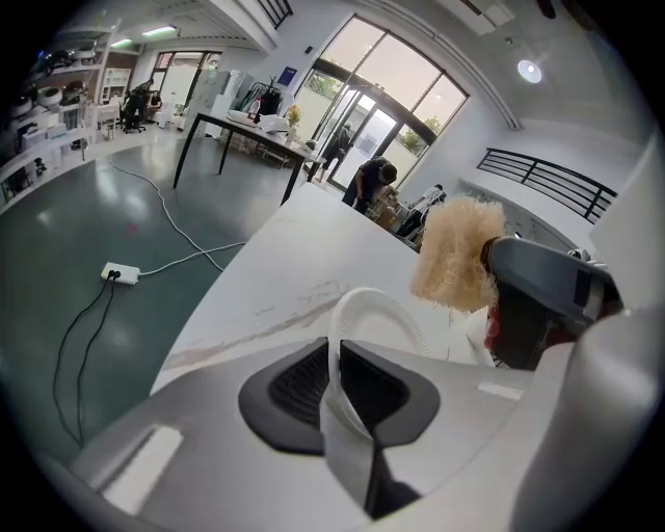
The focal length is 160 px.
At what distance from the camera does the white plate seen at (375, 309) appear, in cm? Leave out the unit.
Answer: 15.0
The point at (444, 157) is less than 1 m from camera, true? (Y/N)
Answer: N
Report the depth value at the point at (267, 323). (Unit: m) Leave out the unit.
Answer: 0.116
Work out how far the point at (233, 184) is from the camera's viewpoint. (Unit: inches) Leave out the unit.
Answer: 66.0
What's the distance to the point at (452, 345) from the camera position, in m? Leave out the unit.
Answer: 0.238
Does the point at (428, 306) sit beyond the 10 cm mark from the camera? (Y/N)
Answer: Y
